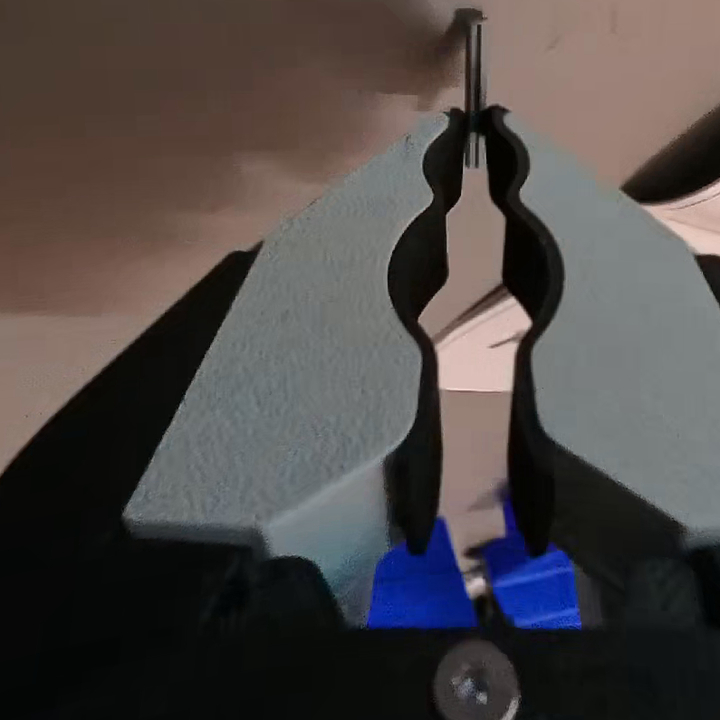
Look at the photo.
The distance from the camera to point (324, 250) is 96 millimeters.
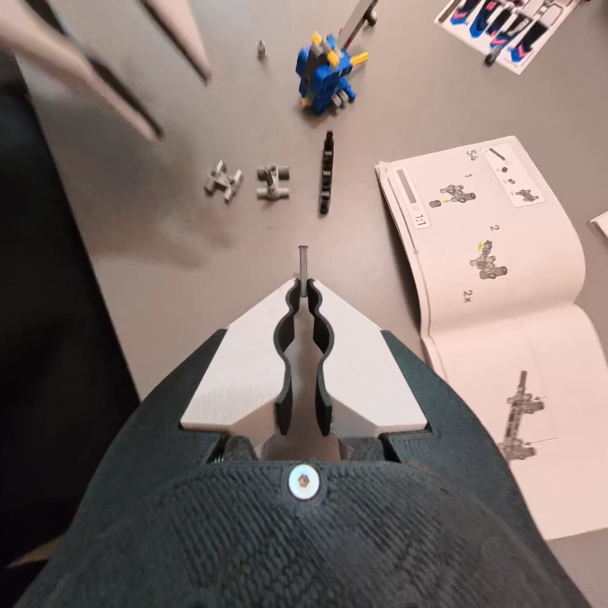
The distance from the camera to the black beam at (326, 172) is 185 millimeters.
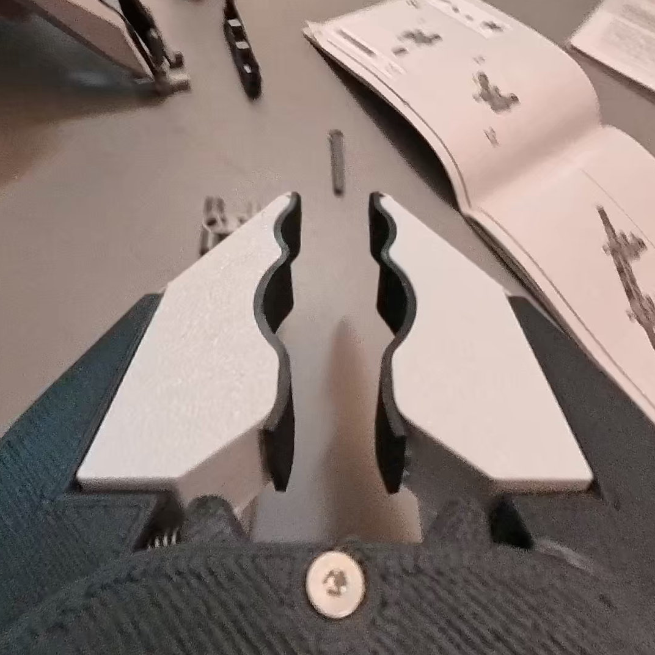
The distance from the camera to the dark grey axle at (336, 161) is 210 millimeters.
